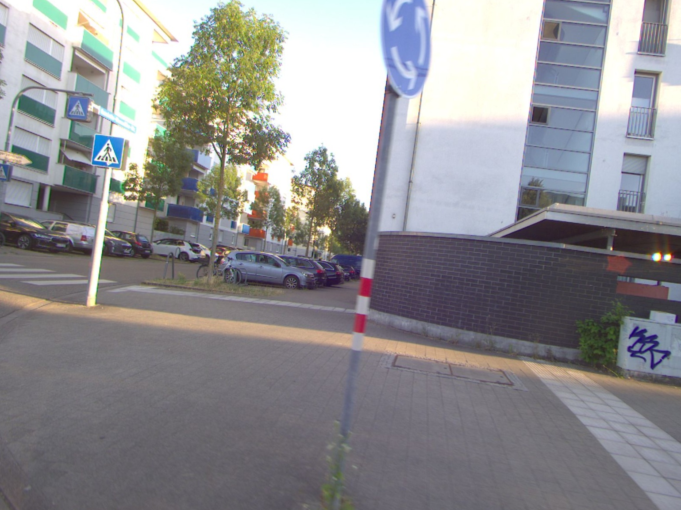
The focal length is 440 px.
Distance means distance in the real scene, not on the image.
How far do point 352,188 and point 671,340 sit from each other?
110ft

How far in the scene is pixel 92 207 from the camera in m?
32.4

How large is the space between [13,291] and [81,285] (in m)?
2.55

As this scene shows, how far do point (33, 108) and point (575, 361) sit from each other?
30.8 m

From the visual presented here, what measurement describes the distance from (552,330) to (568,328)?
27cm

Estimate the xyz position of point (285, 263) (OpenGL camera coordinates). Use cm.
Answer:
(-274, -42, -2240)

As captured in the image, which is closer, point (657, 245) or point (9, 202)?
point (657, 245)

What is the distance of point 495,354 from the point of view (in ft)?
24.6

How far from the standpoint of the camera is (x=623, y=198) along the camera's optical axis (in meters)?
14.4

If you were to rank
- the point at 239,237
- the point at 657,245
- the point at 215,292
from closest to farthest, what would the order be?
1. the point at 657,245
2. the point at 215,292
3. the point at 239,237

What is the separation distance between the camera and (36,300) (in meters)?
9.17

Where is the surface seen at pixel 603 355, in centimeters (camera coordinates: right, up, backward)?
(447, -164, -710)

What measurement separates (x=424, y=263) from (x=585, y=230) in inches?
121

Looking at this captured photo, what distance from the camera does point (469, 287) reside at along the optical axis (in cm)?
798

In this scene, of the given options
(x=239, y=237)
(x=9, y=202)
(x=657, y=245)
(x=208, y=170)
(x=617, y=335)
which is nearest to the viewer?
(x=617, y=335)

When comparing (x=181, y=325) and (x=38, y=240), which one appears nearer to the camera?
(x=181, y=325)

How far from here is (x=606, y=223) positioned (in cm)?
731

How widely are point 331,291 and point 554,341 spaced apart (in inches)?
546

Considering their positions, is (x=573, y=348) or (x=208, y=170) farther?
(x=208, y=170)

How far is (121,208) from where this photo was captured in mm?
35663

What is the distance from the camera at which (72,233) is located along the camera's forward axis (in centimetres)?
2245

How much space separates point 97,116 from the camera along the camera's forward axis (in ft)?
27.4

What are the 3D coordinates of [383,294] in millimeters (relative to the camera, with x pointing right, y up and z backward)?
(951, -831, -9487)
